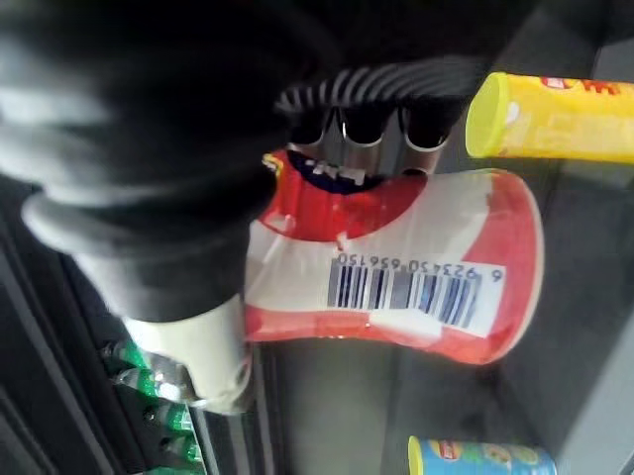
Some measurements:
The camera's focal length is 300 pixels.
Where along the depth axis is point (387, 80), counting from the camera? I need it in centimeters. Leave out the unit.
6.8

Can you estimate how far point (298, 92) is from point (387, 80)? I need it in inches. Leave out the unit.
0.8

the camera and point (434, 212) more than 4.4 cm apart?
yes

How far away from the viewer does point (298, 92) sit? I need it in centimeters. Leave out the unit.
7.1

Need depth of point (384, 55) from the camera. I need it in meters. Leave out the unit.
0.060

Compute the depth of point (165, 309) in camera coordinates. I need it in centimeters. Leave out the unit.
6.7

